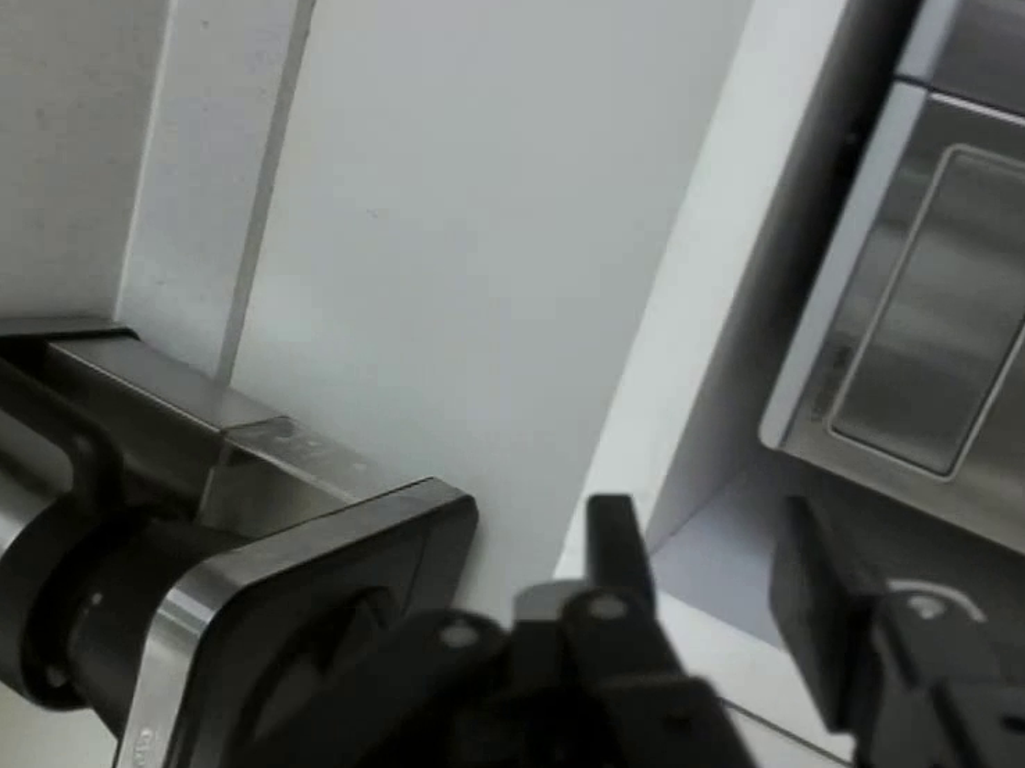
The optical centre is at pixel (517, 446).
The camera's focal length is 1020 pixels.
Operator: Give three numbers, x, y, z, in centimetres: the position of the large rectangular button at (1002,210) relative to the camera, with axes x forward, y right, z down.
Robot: [22.0, 10.4, -5.1]
